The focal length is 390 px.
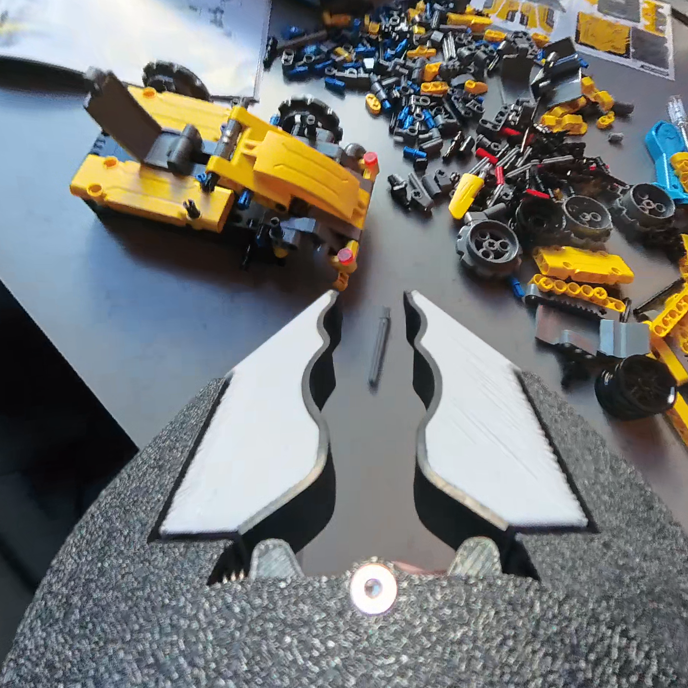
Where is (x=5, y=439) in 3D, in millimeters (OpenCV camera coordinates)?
(-226, 63, 290)

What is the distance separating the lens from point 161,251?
8.85 inches

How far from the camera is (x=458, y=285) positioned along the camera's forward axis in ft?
0.739

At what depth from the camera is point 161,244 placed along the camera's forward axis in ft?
0.743

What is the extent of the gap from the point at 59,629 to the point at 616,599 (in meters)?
0.074

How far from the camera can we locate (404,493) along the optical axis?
0.181 m

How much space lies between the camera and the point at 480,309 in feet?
0.721

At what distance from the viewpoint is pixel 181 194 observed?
7.85 inches

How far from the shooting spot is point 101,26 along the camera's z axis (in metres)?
0.286

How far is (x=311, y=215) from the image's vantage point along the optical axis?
20.1 cm

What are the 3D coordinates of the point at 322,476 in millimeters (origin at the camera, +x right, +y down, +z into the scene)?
(-3, 24, 72)

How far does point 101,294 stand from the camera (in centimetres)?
21.3

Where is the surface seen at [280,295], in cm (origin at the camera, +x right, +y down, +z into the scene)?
(-3.3, -2.7, 21.8)
